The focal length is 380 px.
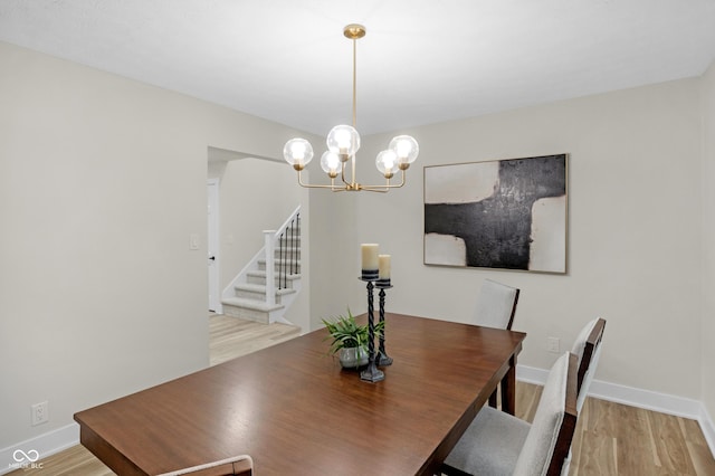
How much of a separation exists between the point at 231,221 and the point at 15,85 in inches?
155

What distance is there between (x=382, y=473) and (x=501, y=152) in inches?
120

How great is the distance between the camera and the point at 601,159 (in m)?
2.97

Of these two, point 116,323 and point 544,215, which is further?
point 544,215

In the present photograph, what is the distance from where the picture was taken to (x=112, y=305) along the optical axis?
8.43 ft

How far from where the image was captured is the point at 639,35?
207 cm

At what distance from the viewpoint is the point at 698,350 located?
2.66m

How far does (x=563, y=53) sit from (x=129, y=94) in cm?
282

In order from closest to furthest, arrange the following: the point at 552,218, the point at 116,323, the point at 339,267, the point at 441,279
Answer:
the point at 116,323 → the point at 552,218 → the point at 441,279 → the point at 339,267

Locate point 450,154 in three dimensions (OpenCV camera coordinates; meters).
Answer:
(0.89, -0.80, 3.68)

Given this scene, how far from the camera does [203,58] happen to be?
2.35 m

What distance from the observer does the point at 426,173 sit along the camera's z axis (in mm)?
3805

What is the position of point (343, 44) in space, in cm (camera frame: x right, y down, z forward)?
(-8, -109, 217)

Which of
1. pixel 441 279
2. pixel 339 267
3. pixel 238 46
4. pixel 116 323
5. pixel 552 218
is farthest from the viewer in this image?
pixel 339 267

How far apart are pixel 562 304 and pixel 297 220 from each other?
13.8 feet

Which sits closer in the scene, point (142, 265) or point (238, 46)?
point (238, 46)

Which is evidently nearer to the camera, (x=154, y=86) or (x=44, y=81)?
(x=44, y=81)

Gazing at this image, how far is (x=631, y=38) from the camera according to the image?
2109mm

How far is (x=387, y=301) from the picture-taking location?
13.7 feet

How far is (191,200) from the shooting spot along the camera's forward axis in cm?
305

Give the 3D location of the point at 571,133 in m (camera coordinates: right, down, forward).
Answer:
(1.72, -0.84, 3.09)

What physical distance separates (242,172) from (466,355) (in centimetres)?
517

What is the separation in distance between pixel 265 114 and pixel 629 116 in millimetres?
2943
